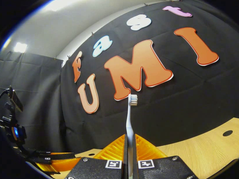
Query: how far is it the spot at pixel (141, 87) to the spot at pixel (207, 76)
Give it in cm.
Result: I'd say 35.7 cm.
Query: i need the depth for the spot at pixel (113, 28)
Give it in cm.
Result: About 68.0 cm from the camera.
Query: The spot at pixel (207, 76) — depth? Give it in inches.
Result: Roughly 11.2 in from the viewpoint.
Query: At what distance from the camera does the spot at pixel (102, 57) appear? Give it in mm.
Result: It's 700 mm away.
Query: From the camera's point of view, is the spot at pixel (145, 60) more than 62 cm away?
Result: no
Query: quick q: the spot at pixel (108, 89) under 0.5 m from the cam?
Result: no
